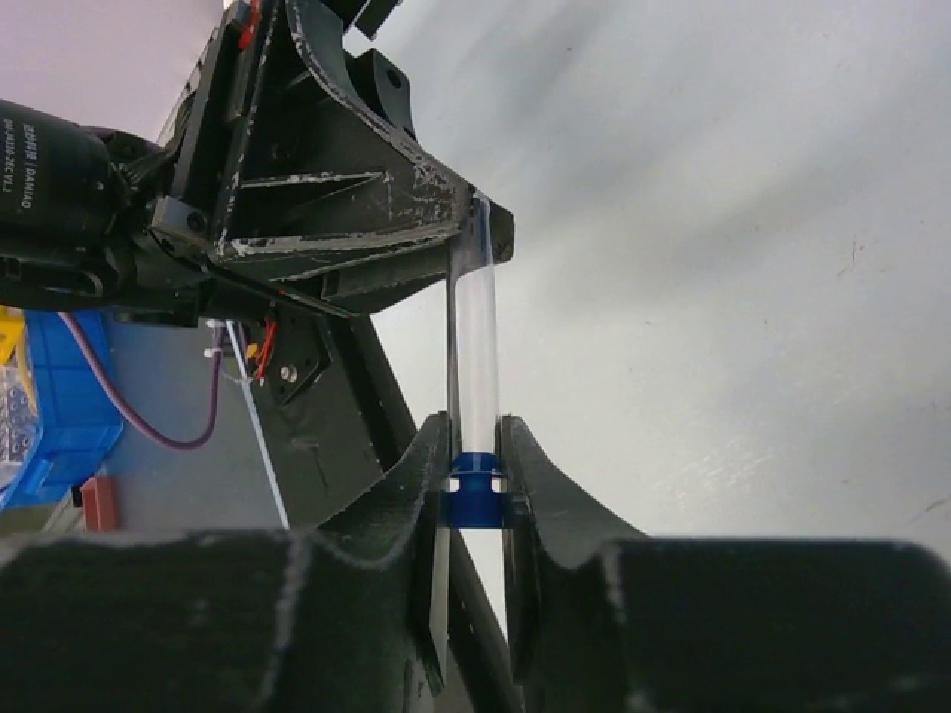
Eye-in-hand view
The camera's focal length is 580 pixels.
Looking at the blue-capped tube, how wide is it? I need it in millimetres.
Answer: 11 mm
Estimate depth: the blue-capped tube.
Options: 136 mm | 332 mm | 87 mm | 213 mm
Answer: 136 mm
